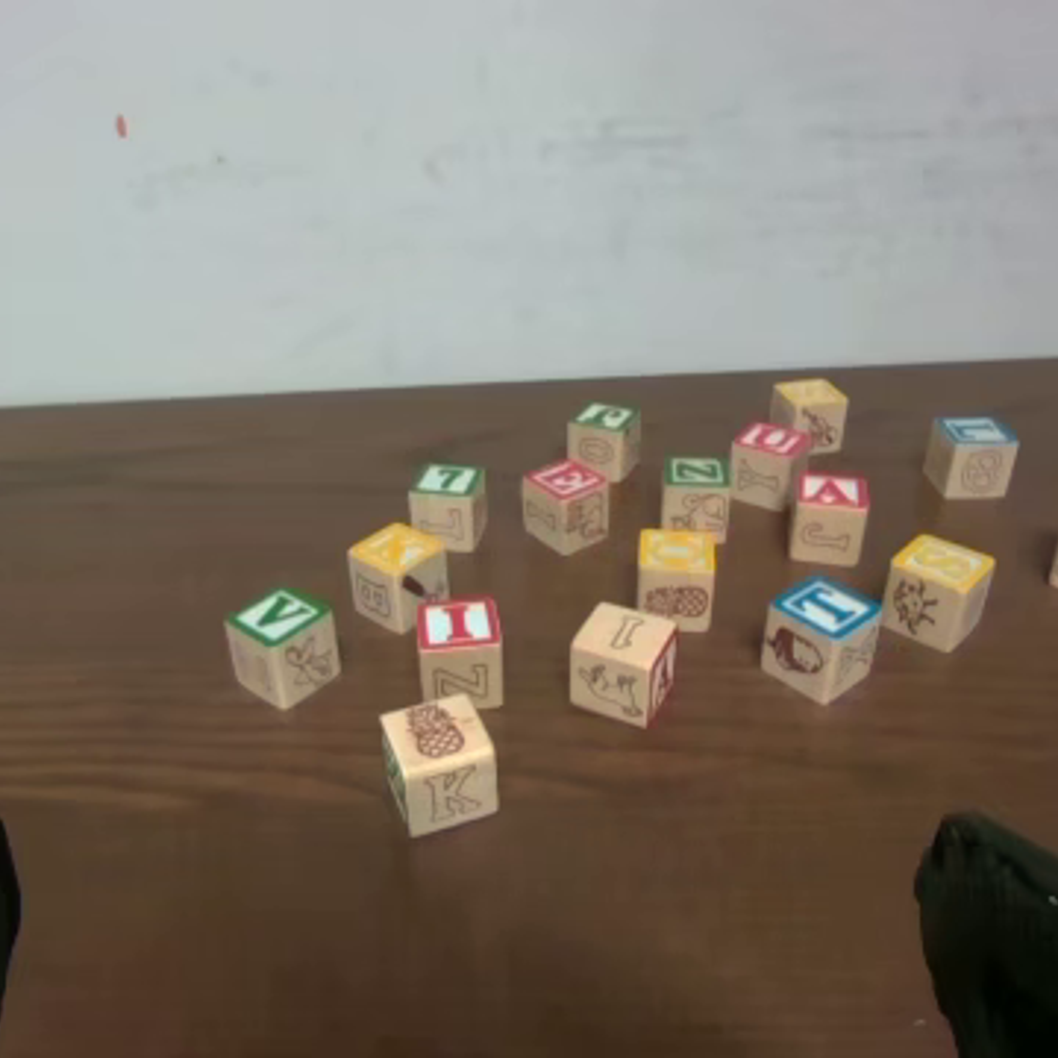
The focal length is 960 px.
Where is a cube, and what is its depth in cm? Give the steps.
Position in the image: (280, 633)
Edges: (236, 676), (331, 619)
Size in the image = sqrt((331 - 236)^2 + (676 - 619)^2) = 111 px
Actual size: about 4.4 cm
Distance from the camera = focal length * actual size / size in the image = 960 * 4.4 / 111 = 38.1 cm
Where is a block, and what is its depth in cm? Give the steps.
Position in the image: (618, 648)
Edges: (572, 651), (675, 678)
Size in the image = sqrt((675 - 572)^2 + (678 - 651)^2) = 106 px
Actual size: about 3.9 cm
Distance from the camera = focal length * actual size / size in the image = 960 * 3.9 / 106 = 35.3 cm
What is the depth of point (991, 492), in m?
0.462
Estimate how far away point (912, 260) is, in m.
0.581
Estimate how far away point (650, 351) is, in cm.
61.3
